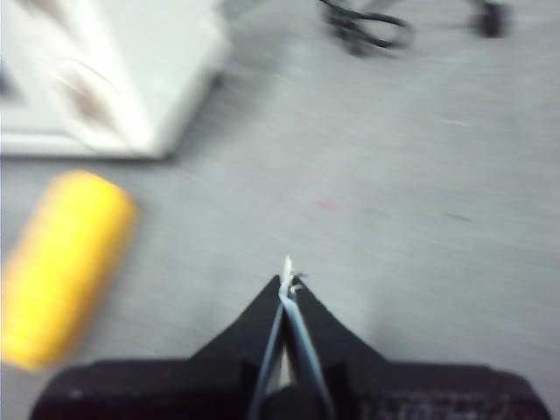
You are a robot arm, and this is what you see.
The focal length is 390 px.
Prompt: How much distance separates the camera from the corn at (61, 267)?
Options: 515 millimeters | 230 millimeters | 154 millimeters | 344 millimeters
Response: 230 millimeters

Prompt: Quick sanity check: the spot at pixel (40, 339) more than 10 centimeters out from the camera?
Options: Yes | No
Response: Yes

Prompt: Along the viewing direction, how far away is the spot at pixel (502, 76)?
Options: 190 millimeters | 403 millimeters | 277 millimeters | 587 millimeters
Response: 403 millimeters

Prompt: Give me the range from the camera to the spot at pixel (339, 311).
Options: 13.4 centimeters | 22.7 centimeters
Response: 22.7 centimeters

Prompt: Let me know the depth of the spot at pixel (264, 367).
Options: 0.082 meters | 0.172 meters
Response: 0.082 meters

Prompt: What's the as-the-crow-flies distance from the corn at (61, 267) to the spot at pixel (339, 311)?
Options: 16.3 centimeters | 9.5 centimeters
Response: 16.3 centimeters

